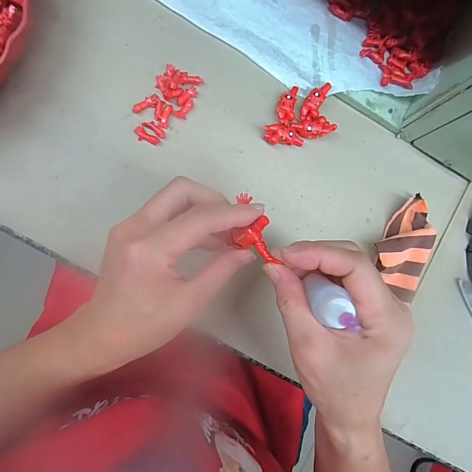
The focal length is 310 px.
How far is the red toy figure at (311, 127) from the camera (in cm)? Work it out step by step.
Edges: (296, 132), (336, 124)
Physical size: about 4.0 cm
Size in pixels = sqrt((336 - 296)^2 + (132 - 124)^2) = 41 px
Depth = focal length * physical size / size in pixels = 310 * 4.0 / 41 = 30.2 cm
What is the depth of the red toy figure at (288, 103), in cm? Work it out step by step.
Edges: (292, 87), (288, 125)
Physical size: about 3.7 cm
Size in pixels = sqrt((292 - 288)^2 + (125 - 87)^2) = 38 px
Depth = focal length * physical size / size in pixels = 310 * 3.7 / 38 = 30.2 cm
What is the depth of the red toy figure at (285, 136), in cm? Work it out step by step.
Edges: (262, 137), (303, 139)
Physical size: about 3.9 cm
Size in pixels = sqrt((303 - 262)^2 + (139 - 137)^2) = 41 px
Depth = focal length * physical size / size in pixels = 310 * 3.9 / 41 = 29.5 cm
